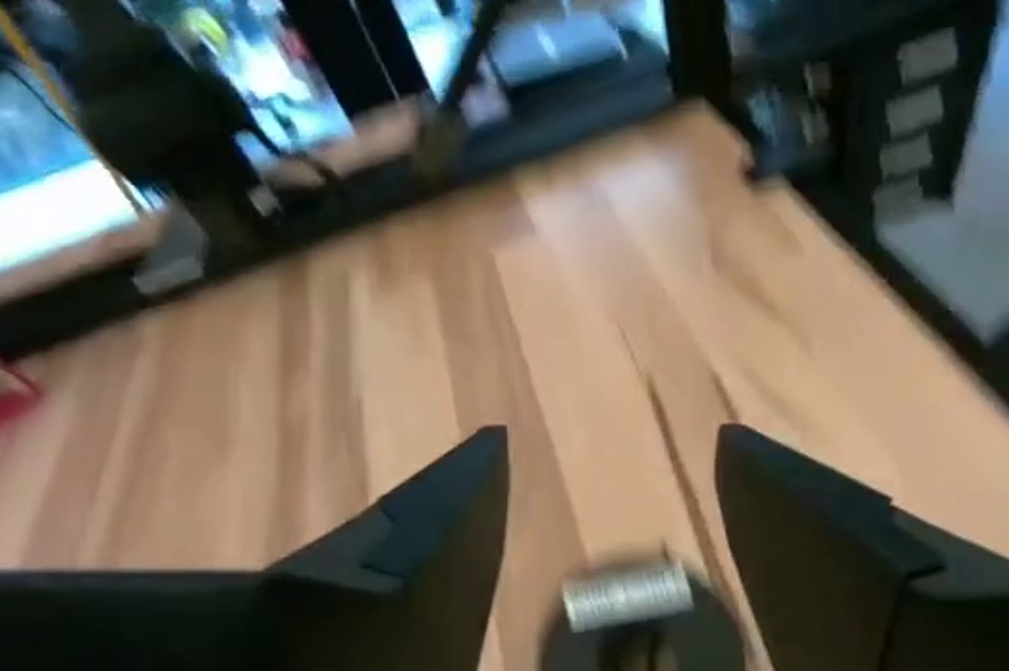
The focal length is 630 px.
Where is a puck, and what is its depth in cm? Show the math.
Location: (641, 616)
Endpoints: (548, 626), (737, 626)
Size in pixels = 737 - 548 = 189 px
True size ≈ 7.3 cm
Distance = focal length × true size / size in pixels = 630 × 7.3 / 189 = 24.3 cm
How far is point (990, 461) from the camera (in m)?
0.244
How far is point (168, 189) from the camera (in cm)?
43.5
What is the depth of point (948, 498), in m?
0.240
